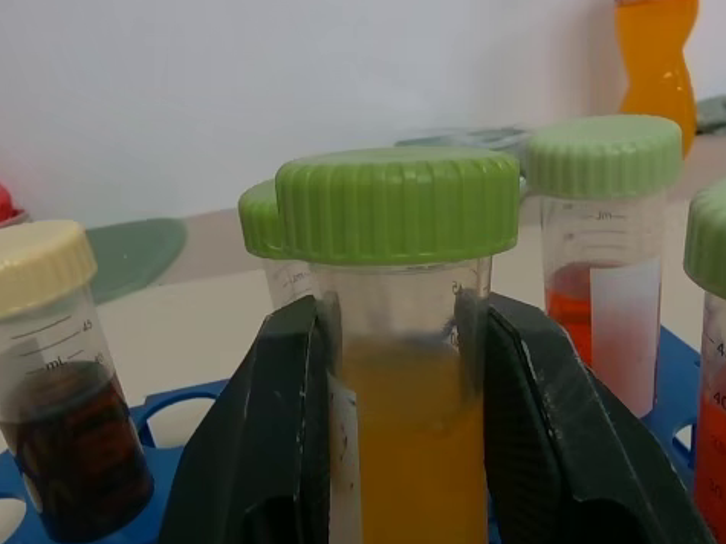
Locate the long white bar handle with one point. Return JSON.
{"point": null}
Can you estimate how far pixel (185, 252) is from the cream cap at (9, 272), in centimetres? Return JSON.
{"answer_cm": 37.6}
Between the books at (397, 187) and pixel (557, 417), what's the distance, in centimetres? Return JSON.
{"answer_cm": null}
